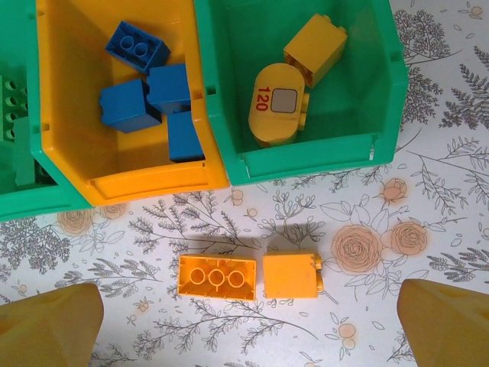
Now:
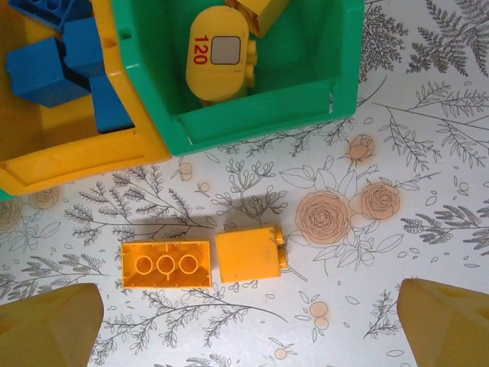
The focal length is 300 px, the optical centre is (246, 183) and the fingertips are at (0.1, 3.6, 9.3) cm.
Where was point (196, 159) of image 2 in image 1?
[248, 188]
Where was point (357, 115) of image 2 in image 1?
[393, 162]
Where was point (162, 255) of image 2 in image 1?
[213, 269]
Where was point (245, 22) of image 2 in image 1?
[302, 78]
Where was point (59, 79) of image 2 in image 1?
[142, 114]
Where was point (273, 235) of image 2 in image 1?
[313, 260]
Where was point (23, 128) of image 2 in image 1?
[105, 150]
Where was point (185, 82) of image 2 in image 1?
[247, 124]
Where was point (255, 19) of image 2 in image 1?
[310, 75]
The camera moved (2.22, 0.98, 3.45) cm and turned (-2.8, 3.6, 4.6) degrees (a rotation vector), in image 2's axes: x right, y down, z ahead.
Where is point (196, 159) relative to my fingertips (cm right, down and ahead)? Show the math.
In image 1: (248, 188)
Lens distortion: small
With the camera's turn undone = (248, 188) rotated by (2.8, -3.6, -4.6) degrees = (229, 174)
Parallax in x = 229 - 196 = 33 px
Pixels from centre = 229 - 246 = -17 px
Depth = (focal length · move right - pixels from centre · move ahead) / parallax = (300 · 2.22 - (-17) · 3.45) / 33 = (666 - (-58.65)) / 33 = 724.65 / 33 = 22.0 cm
Right of the camera = (x - centre x) · depth / focal length = (196 - 246) · 22.0 / 300 = -3.7 cm
Down from the camera = (y - centre y) · depth / focal length = (159 - 183) · 22.0 / 300 = -1.8 cm
From the fingertips = (right, down, depth) - fingertips = (-3.7, -1.8, 22.0) - (0.1, 3.6, 9.3) = (-3.8, -5.4, 12.7) cm
Between the fingers? no
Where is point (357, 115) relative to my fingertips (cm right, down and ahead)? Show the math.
In image 1: (393, 162)
Lens distortion: small
With the camera's turn undone = (393, 162) rotated by (2.8, -3.6, -4.6) degrees = (368, 137)
Parallax in y = 137 - 115 = 22 px
Pixels from centre = 137 - 183 = -46 px
Depth = (focal length · move down - pixels from centre · move ahead) / parallax = (300 · 0.98 - (-46) · 3.45) / 22 = (294 - (-158.7)) / 22 = 452.7 / 22 = 20.6 cm
Right of the camera = (x - centre x) · depth / focal length = (357 - 246) · 20.6 / 300 = 7.6 cm
Down from the camera = (y - centre y) · depth / focal length = (115 - 183) · 20.6 / 300 = -4.7 cm
From the fingertips = (right, down, depth) - fingertips = (7.6, -4.7, 20.6) - (0.1, 3.6, 9.3) = (7.5, -8.3, 11.3) cm
Between the fingers? no
